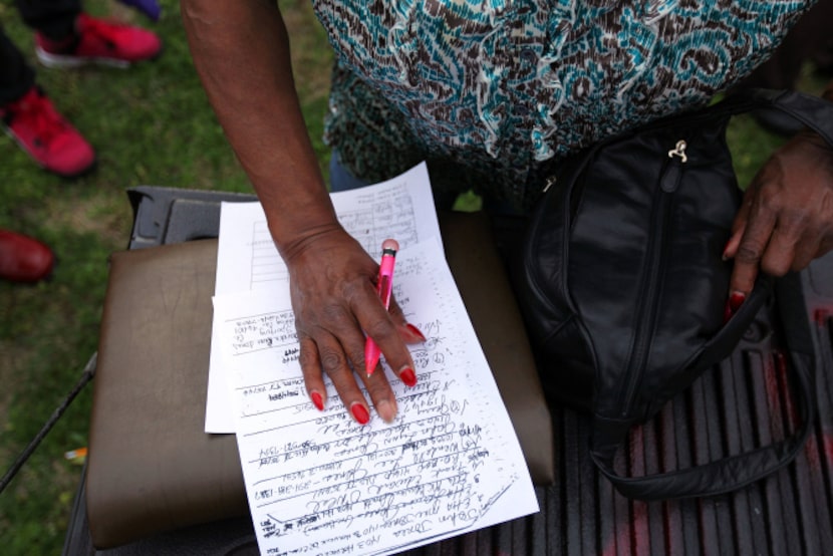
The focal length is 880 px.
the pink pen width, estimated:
1.0 cm
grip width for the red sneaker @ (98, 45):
9.3 cm
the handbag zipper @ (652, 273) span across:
1.1 cm
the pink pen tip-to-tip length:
13.0 cm
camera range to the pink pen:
81.6 cm
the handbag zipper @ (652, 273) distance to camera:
79.4 cm
